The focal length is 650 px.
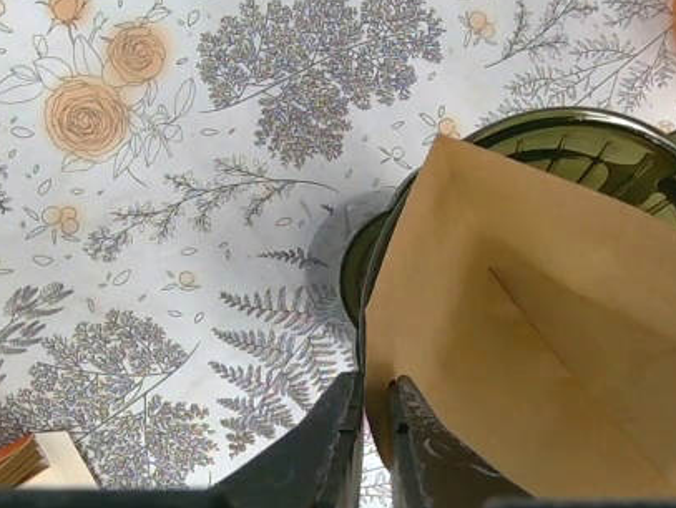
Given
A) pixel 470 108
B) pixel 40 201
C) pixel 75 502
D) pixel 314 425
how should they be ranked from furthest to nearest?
pixel 470 108
pixel 40 201
pixel 314 425
pixel 75 502

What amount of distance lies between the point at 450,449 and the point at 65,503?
70 mm

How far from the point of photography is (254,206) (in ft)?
1.15

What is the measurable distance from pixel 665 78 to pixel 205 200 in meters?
0.28

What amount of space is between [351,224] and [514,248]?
19.2cm

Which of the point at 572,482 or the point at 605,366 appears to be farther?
the point at 605,366

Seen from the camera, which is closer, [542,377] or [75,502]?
[75,502]

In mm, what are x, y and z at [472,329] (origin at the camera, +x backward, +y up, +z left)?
(-176, -21, -37)

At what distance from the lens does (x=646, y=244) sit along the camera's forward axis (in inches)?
6.06

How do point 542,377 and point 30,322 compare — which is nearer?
point 542,377

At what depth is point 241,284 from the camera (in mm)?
349

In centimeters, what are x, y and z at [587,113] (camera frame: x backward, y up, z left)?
(-15.8, 3.4, -6.1)

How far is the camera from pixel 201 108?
0.34m

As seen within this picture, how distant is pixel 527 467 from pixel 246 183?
23.2 centimetres

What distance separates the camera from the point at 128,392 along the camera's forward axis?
342mm

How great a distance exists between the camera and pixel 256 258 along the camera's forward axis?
350 millimetres

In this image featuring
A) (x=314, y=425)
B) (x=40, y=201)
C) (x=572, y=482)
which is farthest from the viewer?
(x=40, y=201)

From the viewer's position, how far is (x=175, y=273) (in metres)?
0.34

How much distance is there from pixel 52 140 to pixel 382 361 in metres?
0.26

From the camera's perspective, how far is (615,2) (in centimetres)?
37.5

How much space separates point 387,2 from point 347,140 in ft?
0.25

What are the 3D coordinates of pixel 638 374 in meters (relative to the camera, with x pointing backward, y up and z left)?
(-0.170, -0.033, -0.082)

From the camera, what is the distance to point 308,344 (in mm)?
355
